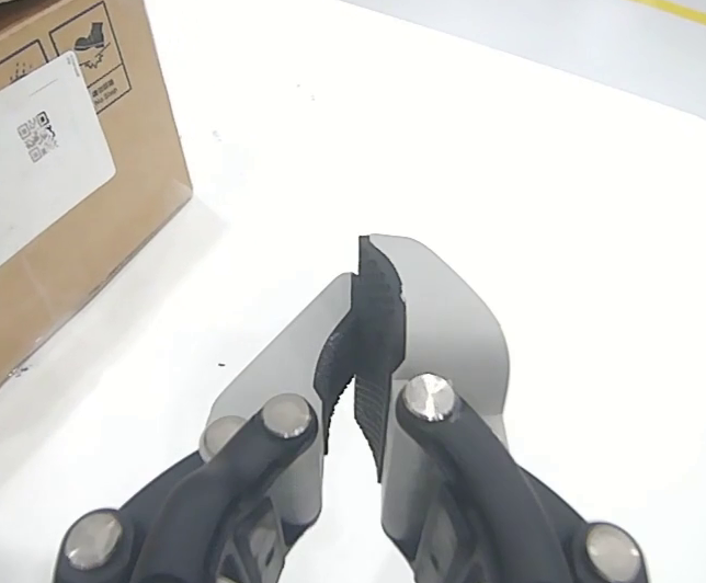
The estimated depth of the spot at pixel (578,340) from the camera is 33.0 cm.
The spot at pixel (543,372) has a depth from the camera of 31.6 cm.
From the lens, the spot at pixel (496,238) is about 37.0 cm away.
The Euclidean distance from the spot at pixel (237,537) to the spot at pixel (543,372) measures 27.4 cm.
